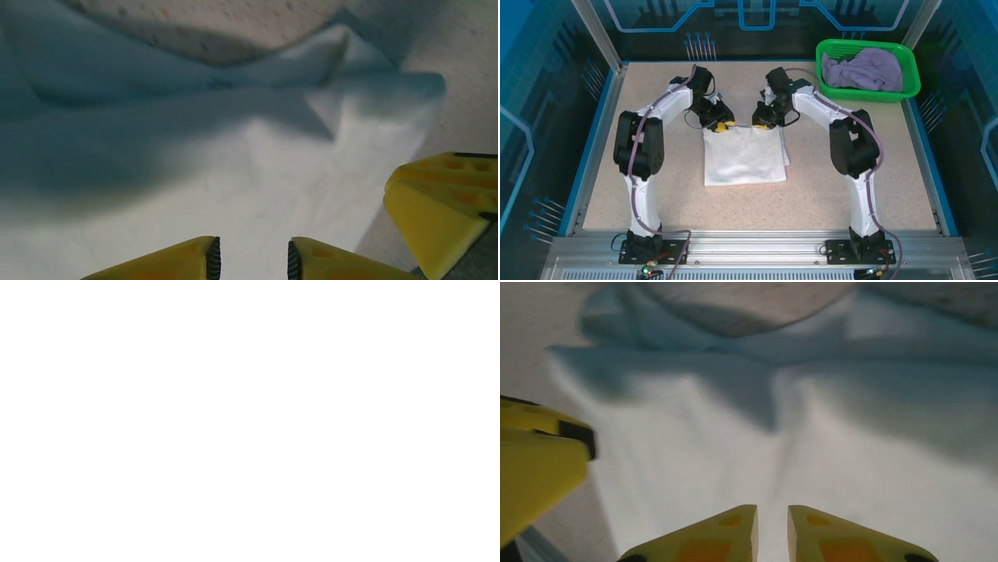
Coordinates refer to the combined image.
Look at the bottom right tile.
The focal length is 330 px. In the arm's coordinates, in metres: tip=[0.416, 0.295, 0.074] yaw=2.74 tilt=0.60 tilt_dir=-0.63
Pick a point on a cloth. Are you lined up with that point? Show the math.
Cloth: at (779, 437)
Spot straight below the gripper: (828, 461)
Offset right in the picture ~ -0.020 m
Offset up in the picture ~ 0.006 m
Picture right, in the arm's axes = (cos(yaw), sin(yaw)) = (cos(2.74), sin(2.74)) = (-0.920, 0.391)
Picture up, in the arm's axes = (-sin(yaw), cos(yaw)) = (-0.391, -0.920)
Move = offset right * picture right + offset up * picture up = -0.020 * (-0.920, 0.391) + 0.006 * (-0.391, -0.920) = (0.016, -0.013) m
Target = tip + move = (0.416, 0.295) + (0.016, -0.013) = (0.432, 0.282) m
Length of the move = sqrt(0.016**2 + (-0.013)**2) = 0.021 m
Lined up (within 0.02 m)? 0.021 >= 0.02, so no
